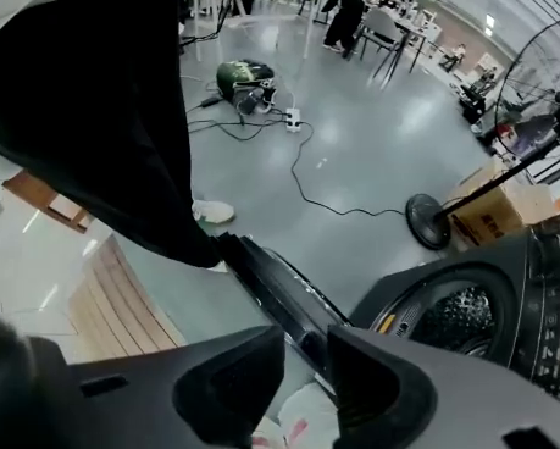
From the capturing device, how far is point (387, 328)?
48.7 centimetres

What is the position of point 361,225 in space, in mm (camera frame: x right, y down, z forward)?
(459, 0, 975)

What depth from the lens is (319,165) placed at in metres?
1.106

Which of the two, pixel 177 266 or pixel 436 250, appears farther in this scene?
pixel 436 250

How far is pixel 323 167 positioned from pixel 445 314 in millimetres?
980

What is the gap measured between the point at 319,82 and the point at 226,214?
62.99 inches

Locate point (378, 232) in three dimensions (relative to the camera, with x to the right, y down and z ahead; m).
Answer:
(0.568, 0.041, 0.969)

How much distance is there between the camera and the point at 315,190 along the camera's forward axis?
3.380ft

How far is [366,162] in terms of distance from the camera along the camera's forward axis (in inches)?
45.92

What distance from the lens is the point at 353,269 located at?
875mm

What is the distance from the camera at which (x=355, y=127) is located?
51.37 inches

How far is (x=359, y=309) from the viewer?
0.748 m

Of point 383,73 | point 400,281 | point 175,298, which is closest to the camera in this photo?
point 400,281

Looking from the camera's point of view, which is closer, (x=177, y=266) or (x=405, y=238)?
(x=177, y=266)

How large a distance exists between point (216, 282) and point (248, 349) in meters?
0.818

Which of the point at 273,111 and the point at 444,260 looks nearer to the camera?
the point at 444,260

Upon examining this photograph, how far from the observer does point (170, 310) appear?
74.3cm

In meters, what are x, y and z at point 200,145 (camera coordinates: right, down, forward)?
(-0.499, -0.490, 1.089)

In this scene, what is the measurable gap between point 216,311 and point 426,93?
12.146 feet

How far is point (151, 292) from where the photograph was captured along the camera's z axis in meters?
0.765

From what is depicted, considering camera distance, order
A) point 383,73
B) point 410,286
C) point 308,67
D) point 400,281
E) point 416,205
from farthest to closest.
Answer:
point 383,73 > point 308,67 > point 416,205 > point 400,281 > point 410,286

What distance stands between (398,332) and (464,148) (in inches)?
101.09

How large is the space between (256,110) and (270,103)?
0.440ft
